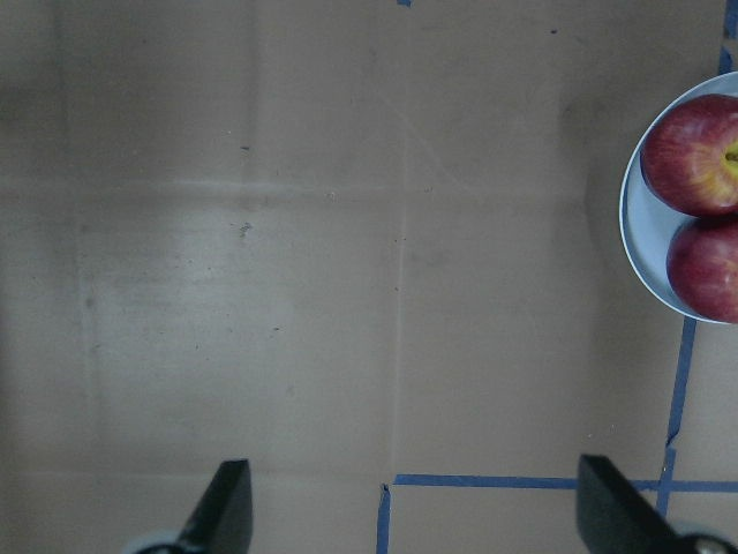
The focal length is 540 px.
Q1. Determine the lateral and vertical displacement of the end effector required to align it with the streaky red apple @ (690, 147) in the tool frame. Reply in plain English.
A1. Go 7.2 inches right and 4.7 inches up.

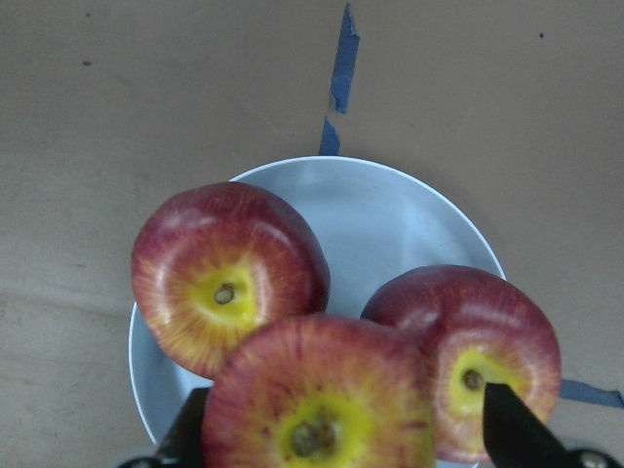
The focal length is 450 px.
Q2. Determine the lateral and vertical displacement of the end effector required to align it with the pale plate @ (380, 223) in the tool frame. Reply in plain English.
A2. Go 0.8 inches right and 2.2 inches up.

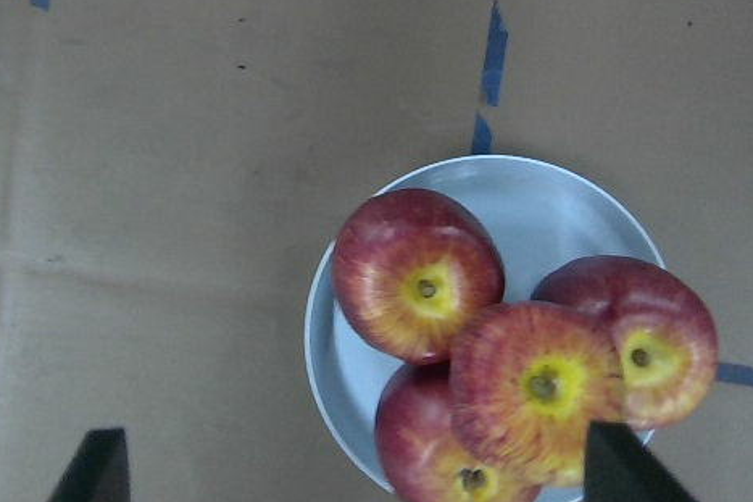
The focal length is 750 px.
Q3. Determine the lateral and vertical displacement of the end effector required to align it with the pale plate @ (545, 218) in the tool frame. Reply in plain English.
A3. Go 4.4 inches right and 0.5 inches up.

